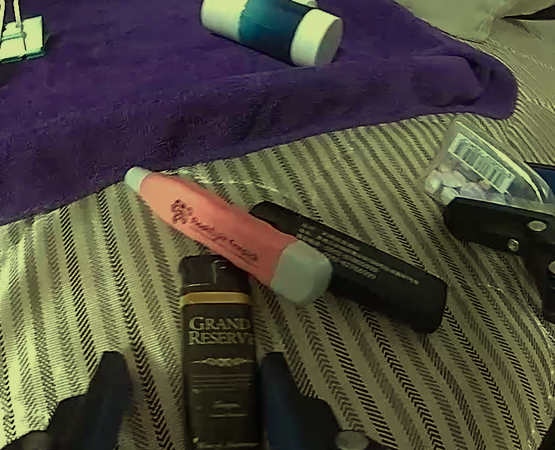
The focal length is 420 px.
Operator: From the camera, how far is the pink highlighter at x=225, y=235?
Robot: Approximately 13.1 centimeters
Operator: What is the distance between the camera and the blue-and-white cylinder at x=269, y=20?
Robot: Approximately 20.6 centimeters
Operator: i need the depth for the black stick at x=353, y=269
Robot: Approximately 14.1 centimeters
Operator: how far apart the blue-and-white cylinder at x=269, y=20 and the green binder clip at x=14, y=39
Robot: Approximately 15.5 centimeters
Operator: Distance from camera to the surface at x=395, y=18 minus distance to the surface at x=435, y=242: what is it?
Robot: Approximately 7.4 centimeters
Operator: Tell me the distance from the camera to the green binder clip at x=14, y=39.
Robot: Approximately 19.9 centimeters
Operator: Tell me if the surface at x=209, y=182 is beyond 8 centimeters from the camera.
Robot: Yes
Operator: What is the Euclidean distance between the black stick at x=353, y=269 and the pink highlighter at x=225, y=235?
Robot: Approximately 4.6 centimeters
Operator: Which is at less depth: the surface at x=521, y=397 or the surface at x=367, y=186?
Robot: The surface at x=521, y=397
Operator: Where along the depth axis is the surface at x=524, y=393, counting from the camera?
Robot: Approximately 13.1 centimeters
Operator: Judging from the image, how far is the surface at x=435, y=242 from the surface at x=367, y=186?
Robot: Approximately 3.9 centimeters
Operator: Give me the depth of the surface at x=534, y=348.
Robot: Approximately 14.4 centimeters
